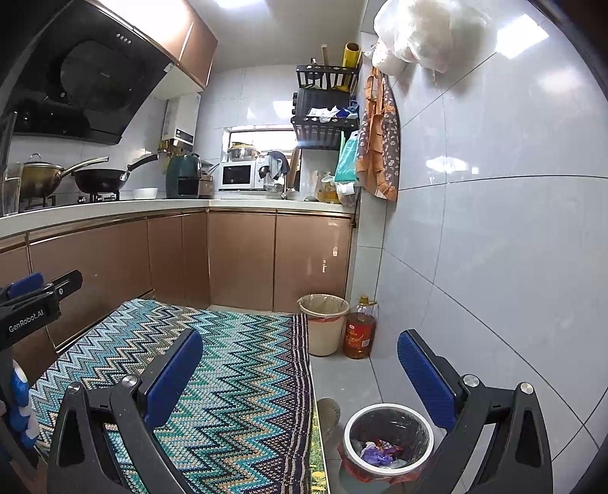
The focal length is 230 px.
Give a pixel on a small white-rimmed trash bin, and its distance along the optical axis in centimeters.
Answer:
[388, 443], 53.9 centimeters

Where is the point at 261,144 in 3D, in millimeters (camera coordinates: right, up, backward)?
(-351, 1079, -1890)

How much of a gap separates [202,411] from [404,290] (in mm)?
807

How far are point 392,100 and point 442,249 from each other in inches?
32.83

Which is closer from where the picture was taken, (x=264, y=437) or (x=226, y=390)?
(x=264, y=437)

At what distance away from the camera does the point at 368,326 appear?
3.843 feet

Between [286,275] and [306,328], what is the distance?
2.903ft

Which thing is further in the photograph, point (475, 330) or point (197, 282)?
point (197, 282)

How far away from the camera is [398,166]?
3.068 ft

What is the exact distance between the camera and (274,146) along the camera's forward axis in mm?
1894

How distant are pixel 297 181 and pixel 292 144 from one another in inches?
14.45

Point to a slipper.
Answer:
(329,414)

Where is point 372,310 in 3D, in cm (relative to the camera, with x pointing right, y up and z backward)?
(38.2, -24.9, -119.5)

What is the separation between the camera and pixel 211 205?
1392 millimetres

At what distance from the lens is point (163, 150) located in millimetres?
1462

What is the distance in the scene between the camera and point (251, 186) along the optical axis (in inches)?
73.24

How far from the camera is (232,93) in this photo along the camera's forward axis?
1695mm

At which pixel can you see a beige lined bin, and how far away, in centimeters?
[324, 323], 115.3 centimeters

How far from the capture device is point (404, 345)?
4.08 inches

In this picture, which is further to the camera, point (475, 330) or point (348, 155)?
point (348, 155)

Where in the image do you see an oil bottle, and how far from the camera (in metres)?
(359, 331), 1.176 metres

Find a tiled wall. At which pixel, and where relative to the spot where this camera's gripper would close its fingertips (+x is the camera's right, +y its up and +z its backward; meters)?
(494, 247), offset (0.393, 0.070, -0.224)
